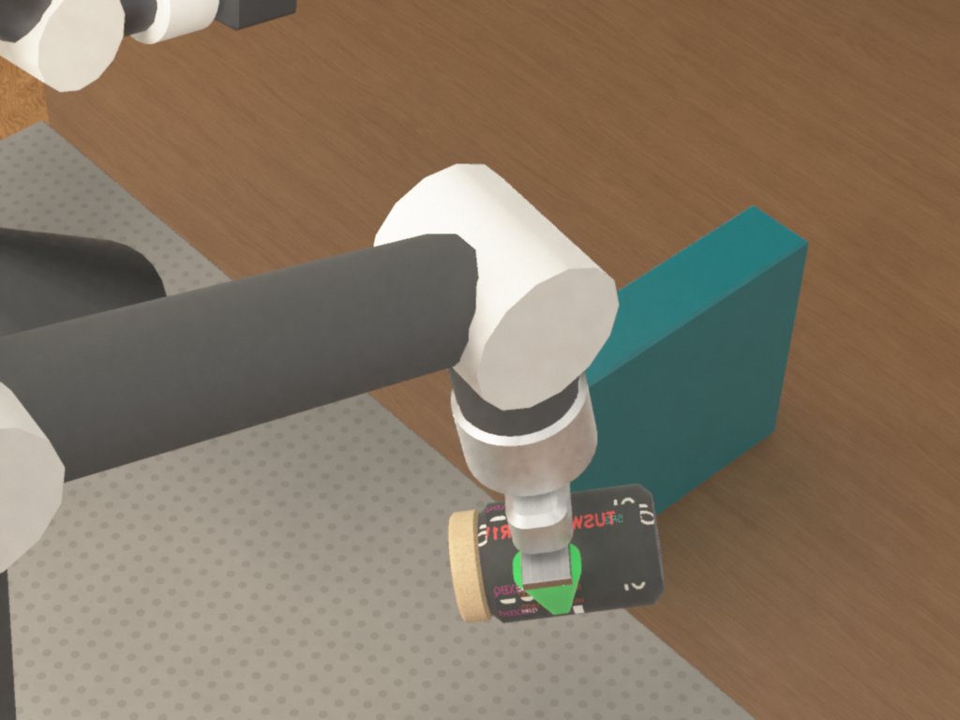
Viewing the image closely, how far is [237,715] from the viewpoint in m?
1.189

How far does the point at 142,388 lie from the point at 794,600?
1462mm

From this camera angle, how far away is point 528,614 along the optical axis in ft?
3.467

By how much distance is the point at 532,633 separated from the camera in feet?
4.056

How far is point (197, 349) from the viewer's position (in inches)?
31.20

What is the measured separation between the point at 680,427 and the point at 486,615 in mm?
1099

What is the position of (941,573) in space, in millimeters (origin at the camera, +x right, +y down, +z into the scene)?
(484, 224, 2176)

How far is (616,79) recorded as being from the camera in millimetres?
2763

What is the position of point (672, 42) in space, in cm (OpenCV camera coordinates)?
(26.2, -43.2, 282.4)

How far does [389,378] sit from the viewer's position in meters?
0.865

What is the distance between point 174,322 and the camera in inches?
31.28

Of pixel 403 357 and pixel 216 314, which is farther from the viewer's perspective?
pixel 403 357

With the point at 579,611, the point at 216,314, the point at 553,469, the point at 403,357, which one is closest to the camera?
the point at 216,314

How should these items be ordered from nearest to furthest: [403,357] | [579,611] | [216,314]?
[216,314] → [403,357] → [579,611]

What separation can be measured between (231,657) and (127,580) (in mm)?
88

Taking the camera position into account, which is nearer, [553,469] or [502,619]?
[553,469]

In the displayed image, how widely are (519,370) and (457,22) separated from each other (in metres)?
2.000

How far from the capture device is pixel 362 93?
8.949 feet

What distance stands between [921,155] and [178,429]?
2.014 meters

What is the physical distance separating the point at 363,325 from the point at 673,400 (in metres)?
1.278

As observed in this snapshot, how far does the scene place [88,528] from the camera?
50.59 inches

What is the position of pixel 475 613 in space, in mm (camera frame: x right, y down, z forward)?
(-2, 129, 1058)
